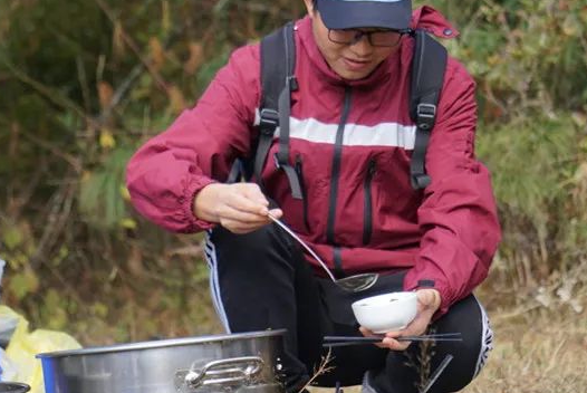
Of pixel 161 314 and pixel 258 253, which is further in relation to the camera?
pixel 161 314

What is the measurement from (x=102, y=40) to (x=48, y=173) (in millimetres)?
751

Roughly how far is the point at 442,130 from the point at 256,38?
6.90m

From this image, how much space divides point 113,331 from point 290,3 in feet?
6.50

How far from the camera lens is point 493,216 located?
23.0 feet

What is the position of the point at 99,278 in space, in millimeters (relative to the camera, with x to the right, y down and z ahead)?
(-899, 381, 14690)

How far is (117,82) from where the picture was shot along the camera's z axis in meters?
15.9

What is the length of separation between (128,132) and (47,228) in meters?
0.90

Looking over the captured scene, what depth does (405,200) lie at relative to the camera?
7.27 m

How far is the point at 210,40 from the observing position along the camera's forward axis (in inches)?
573

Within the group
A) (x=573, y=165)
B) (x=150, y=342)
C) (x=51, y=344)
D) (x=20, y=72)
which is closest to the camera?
(x=150, y=342)

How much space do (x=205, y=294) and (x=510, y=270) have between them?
2.43 m

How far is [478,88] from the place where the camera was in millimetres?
12265

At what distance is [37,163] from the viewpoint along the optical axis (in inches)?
650

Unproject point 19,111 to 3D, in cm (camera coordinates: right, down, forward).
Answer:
(-144, -45, 1658)

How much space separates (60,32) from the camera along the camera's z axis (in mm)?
16218

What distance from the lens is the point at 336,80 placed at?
719 centimetres

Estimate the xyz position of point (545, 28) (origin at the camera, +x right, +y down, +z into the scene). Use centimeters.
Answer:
(95, -63, 1190)

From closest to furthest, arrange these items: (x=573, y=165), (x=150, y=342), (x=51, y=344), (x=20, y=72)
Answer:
(x=150, y=342), (x=51, y=344), (x=573, y=165), (x=20, y=72)

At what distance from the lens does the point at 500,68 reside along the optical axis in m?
11.9

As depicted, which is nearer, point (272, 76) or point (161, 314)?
point (272, 76)

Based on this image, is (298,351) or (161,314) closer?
(298,351)

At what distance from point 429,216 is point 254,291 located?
17.9 inches
